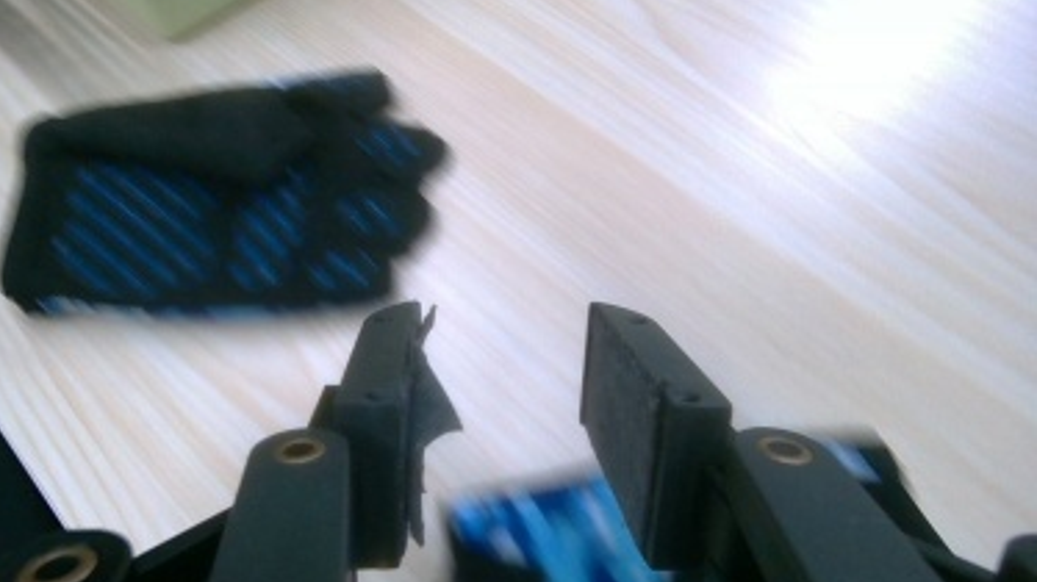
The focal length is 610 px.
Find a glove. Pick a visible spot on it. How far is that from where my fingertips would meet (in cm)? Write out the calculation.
Where the fingertips would meet: pixel (495, 345), depth ~ 11.2 cm
Glove: pixel (225, 198), depth ~ 17.7 cm
Forward = object depth - fingertip depth = 17.7 - 11.2 = 6.5 cm
Right of the fingertips ~ -7.4 cm
Down from the fingertips ~ -3.9 cm
Distance = sqrt(forward**2 + right**2 + down**2) = sqrt(6.5**2 + (-7.4)**2 + (-3.9)**2) = 10.6 cm
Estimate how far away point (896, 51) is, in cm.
21.7
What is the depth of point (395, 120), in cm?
20.0
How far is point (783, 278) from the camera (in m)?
0.173
